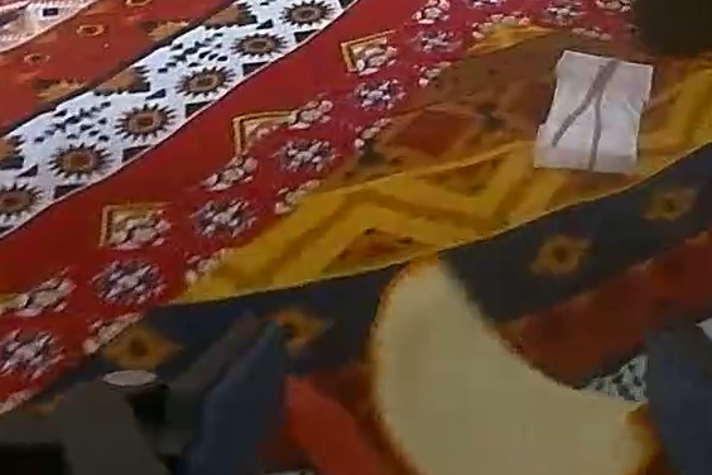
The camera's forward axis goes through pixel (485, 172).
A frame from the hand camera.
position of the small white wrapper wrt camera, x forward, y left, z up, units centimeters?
(25.4, -3.2, -0.2)
